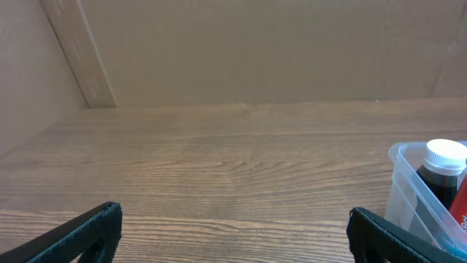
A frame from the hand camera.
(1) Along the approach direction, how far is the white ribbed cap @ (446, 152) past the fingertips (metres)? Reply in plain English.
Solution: Moving straight along its axis, the tool tip reaches the level of the white ribbed cap @ (446, 152) after 0.104 metres.
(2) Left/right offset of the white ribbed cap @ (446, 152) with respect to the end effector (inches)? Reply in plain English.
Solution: To be in line with the white ribbed cap @ (446, 152), the fingertips should slide 7.2 inches right.
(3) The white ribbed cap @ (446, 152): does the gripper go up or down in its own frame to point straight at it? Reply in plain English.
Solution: In gripper coordinates, pointing straight at the white ribbed cap @ (446, 152) requires the gripper to move down.
